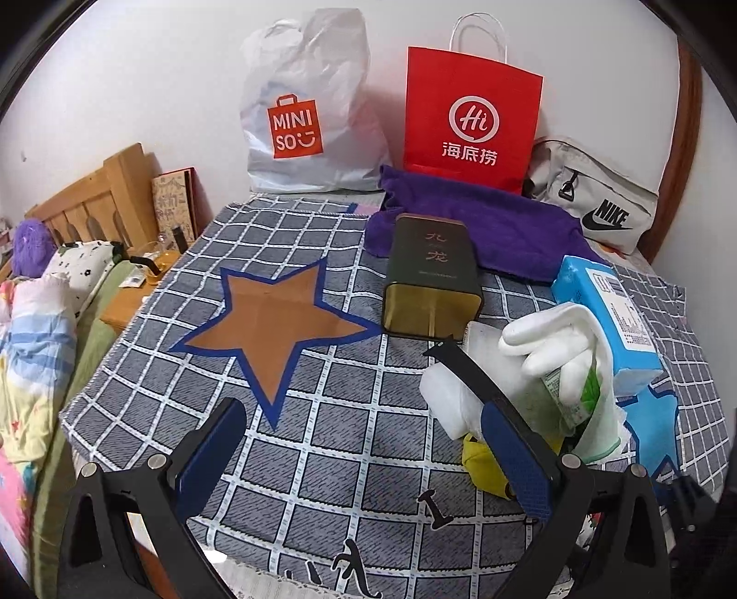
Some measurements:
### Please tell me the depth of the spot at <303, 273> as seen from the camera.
Maybe 30.5 cm.

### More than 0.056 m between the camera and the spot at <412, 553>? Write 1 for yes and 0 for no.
1

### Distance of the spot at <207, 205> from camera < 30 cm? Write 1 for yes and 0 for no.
0

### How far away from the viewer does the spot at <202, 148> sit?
54.0 cm from the camera.

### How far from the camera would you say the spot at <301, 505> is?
I'd say 15.3 cm.

